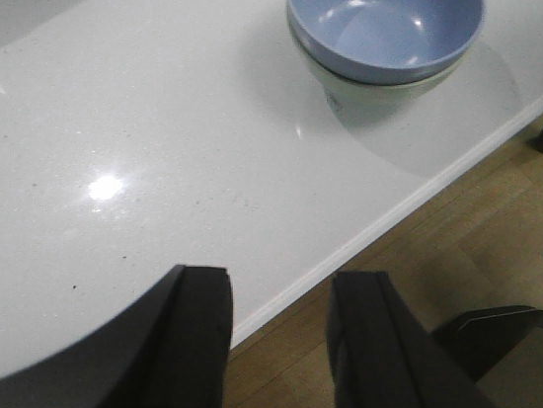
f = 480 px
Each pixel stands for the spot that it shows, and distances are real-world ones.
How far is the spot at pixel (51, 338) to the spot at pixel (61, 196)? 10.1 cm
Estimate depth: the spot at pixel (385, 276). 11.2 cm
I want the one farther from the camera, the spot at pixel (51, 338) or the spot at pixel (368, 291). the spot at pixel (51, 338)
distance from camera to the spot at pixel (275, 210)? 34.3 cm
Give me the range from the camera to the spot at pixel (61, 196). 36.1 cm
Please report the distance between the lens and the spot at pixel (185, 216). 34.7 cm
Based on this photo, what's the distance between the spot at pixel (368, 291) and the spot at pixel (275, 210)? 24.0 cm
